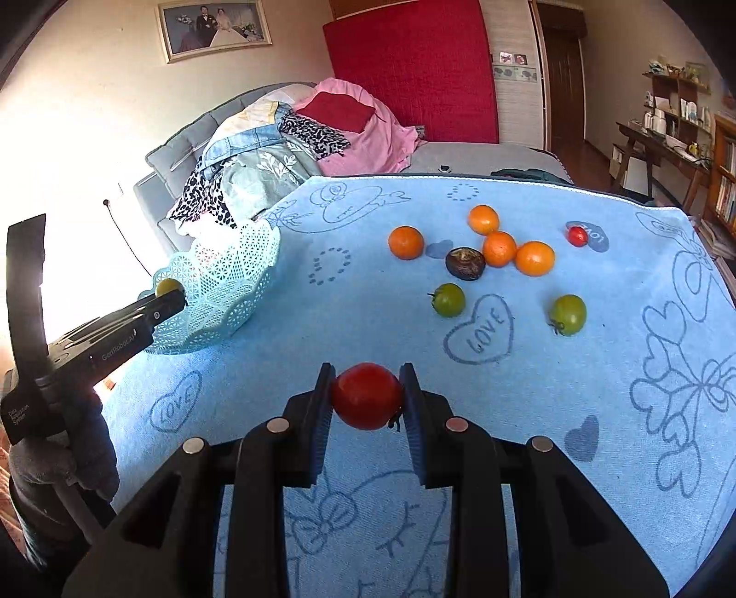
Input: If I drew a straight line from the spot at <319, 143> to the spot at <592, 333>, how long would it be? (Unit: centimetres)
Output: ~125.1 centimetres
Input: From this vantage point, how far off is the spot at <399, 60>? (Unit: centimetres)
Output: The spot at <399, 60> sits about 214.8 centimetres away.
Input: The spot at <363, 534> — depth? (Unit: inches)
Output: 5.3 inches from the camera.
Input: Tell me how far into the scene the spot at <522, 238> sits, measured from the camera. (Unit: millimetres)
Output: 300 millimetres, roughly.
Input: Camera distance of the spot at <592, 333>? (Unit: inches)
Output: Roughly 7.6 inches.
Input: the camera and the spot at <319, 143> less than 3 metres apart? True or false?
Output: true
